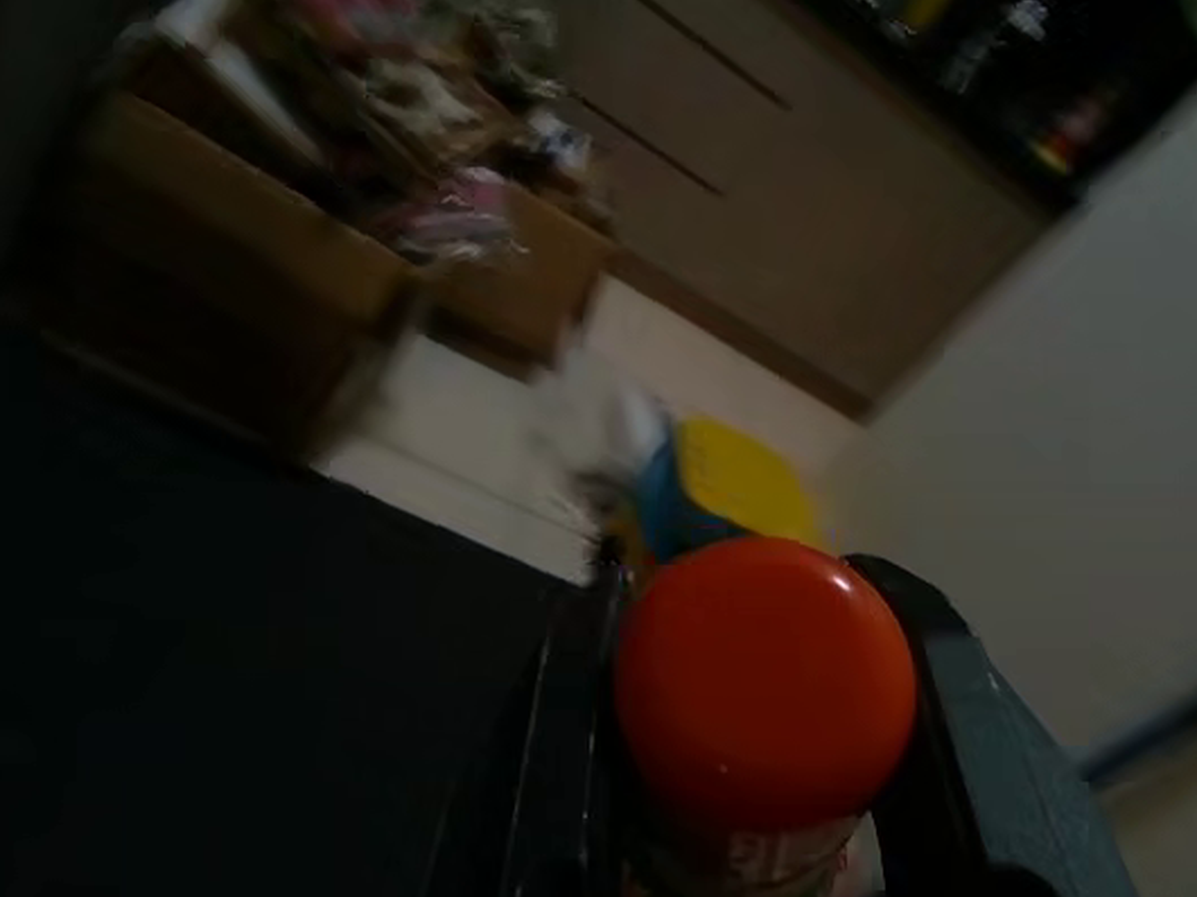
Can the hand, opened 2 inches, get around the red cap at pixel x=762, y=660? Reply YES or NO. YES
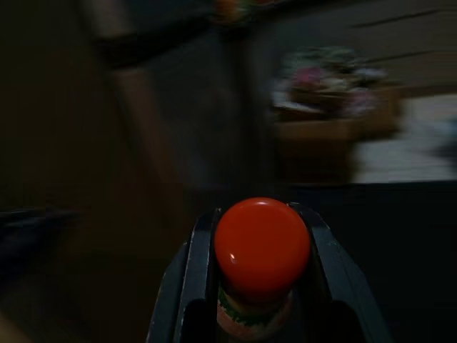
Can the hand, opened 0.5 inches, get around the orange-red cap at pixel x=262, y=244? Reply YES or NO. NO
